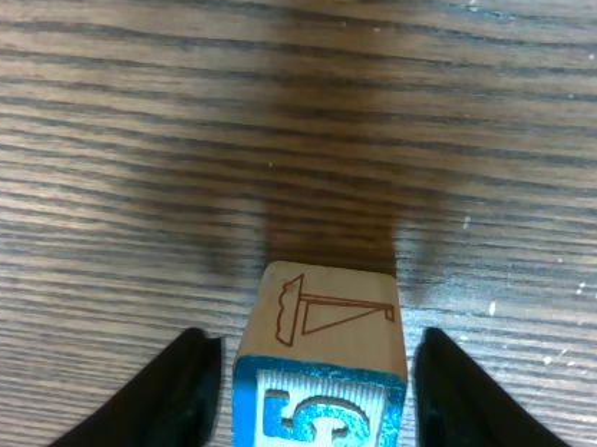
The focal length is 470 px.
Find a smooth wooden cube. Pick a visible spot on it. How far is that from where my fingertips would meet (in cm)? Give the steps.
Where the fingertips would meet: pixel (297, 354), depth ≈ 9.5 cm
Smooth wooden cube: pixel (320, 373), depth ≈ 7.8 cm
Ahead = object depth - fingertip depth = 7.8 - 9.5 = -1.7 cm
Right of the fingertips ≈ 0.4 cm
Down from the fingertips ≈ -0.3 cm
Distance = √(ahead² + right² + down²) = √((-1.7)² + 0.4² + (-0.3)²) = 1.8 cm
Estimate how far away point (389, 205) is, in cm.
9.8
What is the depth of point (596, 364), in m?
0.107
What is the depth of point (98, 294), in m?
0.116
